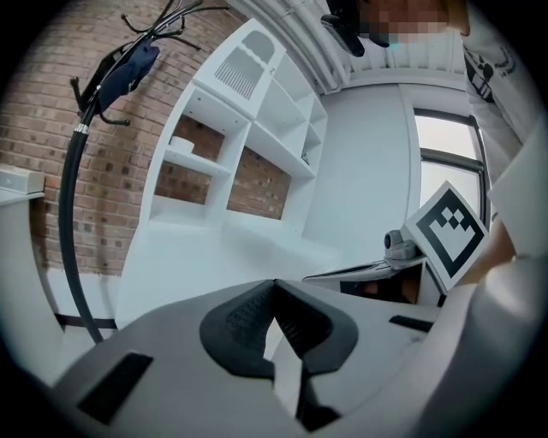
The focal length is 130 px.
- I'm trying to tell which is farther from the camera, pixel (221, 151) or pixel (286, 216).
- Pixel (286, 216)
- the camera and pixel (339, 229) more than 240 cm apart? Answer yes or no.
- No
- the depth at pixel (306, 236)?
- 132.8 cm
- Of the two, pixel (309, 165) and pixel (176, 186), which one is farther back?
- Pixel (309, 165)
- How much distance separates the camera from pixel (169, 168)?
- 55.3 cm
